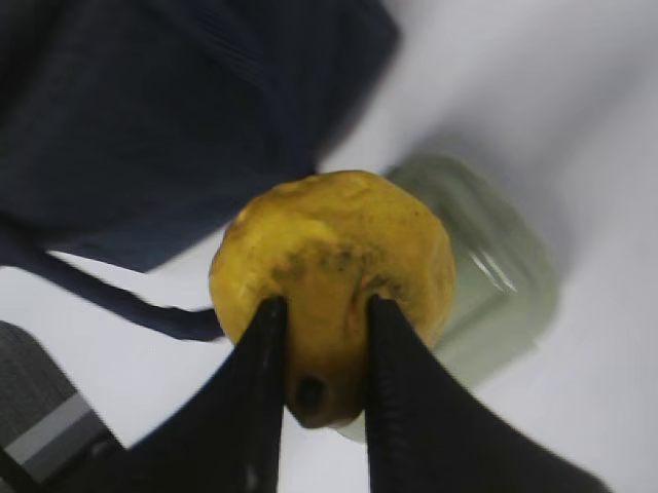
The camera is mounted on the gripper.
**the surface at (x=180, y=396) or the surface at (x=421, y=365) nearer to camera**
The surface at (x=421, y=365).

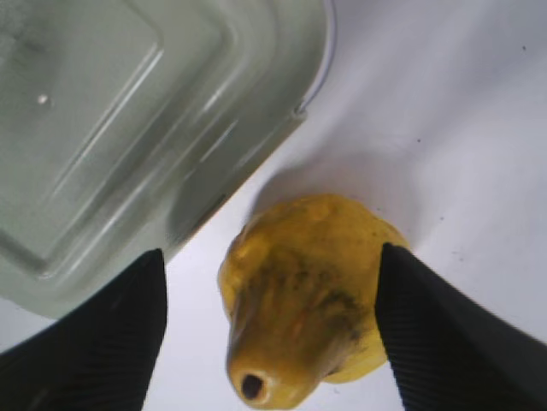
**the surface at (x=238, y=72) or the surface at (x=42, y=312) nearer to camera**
The surface at (x=238, y=72).

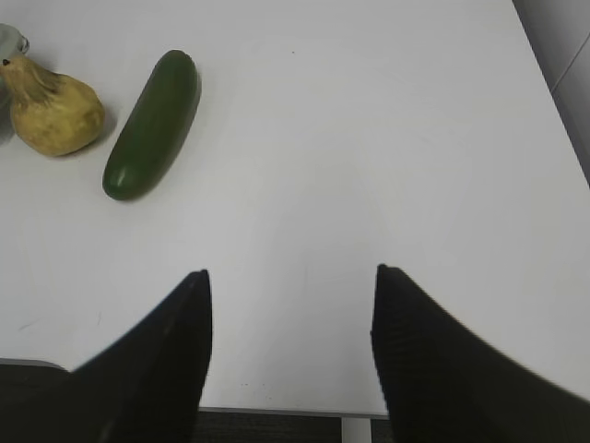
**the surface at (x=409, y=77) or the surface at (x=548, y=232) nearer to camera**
The surface at (x=548, y=232).

